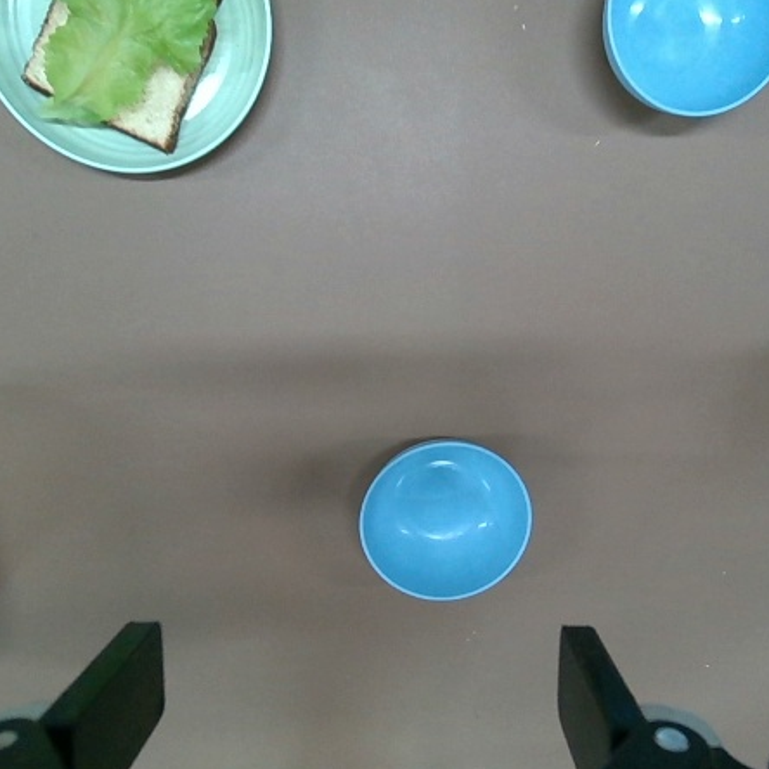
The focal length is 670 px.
<question>Would moving the gripper 50 cm in its pointing direction leave it still before the blue bowl at [445, 520]?
[A] No
[B] Yes</question>
<answer>[A] No</answer>
<question>From the wrist camera, does the blue bowl at [445, 520] show up left or right of the gripper?
[A] right
[B] left</question>
<answer>[A] right</answer>
